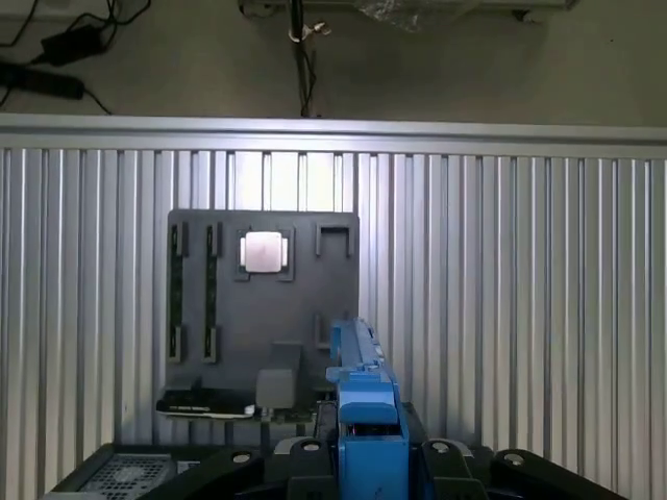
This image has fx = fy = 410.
Depth order question: does the spot at pixel (x=225, y=158) come after the spot at pixel (x=399, y=418) going away from the camera?
yes
What's the straight distance from the spot at pixel (x=225, y=158) over to the spot at pixel (x=260, y=319)? Answer in meters.
0.18 m
Camera-to-spot at pixel (x=260, y=319) range? Answer in meters.
0.44 m
What distance is there between the spot at pixel (x=454, y=299) and the spot at pixel (x=383, y=227)? Answer in meters.
0.11 m
Distance of the spot at pixel (x=383, y=227) from the lens? Answer in meters.
0.45 m
Is the spot at pixel (x=454, y=299) in excess of 1 m from the lens?
no
If you stretched a string from the spot at pixel (x=399, y=418) straight to the spot at pixel (x=590, y=44), how long would it be? Answer in meters.
1.66 m
